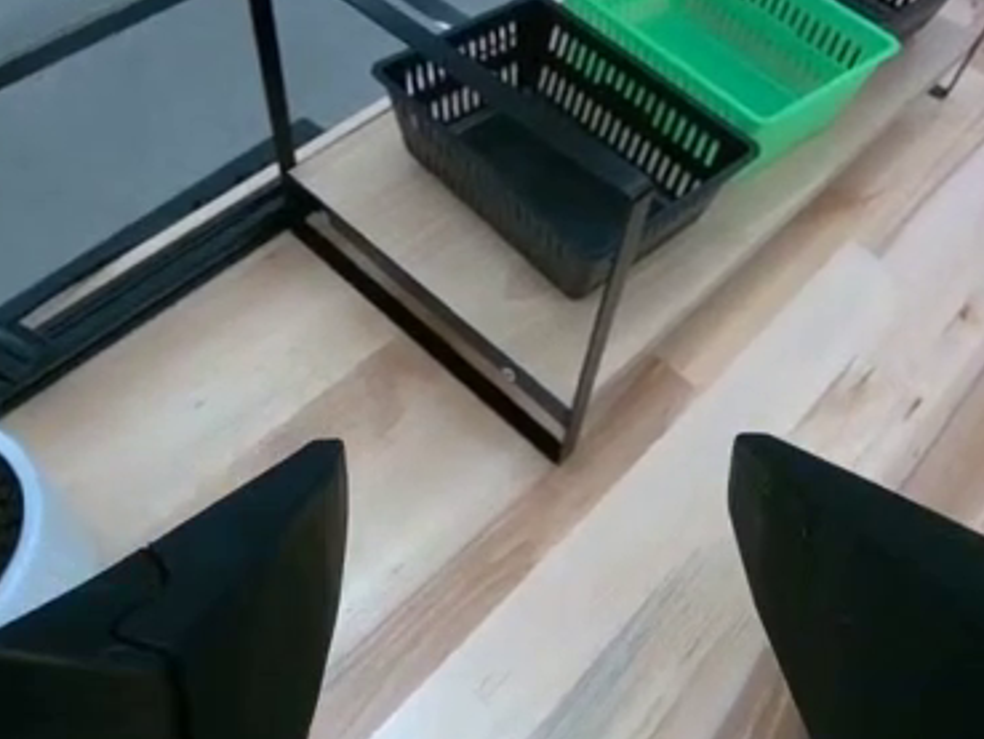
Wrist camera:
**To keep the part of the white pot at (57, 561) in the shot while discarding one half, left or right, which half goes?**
Right.

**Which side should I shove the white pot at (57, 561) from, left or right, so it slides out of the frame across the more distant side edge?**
Left.

